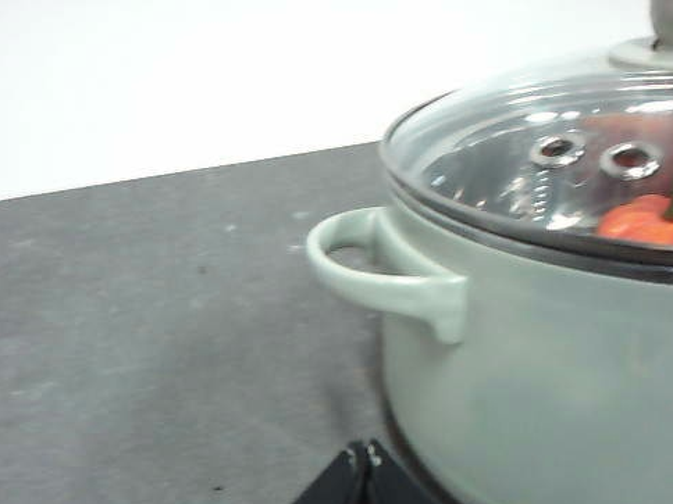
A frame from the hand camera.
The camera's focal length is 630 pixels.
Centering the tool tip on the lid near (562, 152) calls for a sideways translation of 10 cm right.
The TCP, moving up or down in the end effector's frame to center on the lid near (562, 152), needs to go 5 cm up.
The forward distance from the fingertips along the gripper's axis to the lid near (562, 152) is 22 cm.
